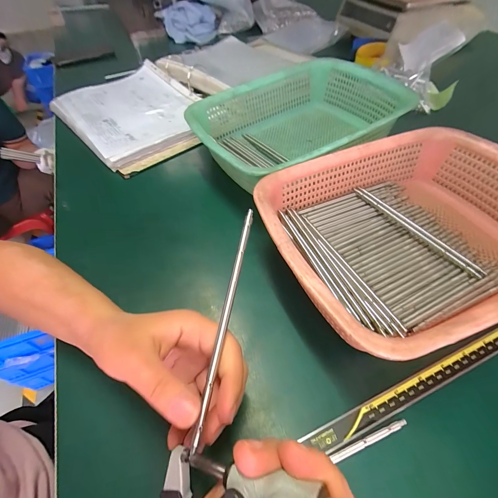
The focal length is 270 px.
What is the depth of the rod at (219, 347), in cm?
18.6
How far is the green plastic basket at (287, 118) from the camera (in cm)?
42.3
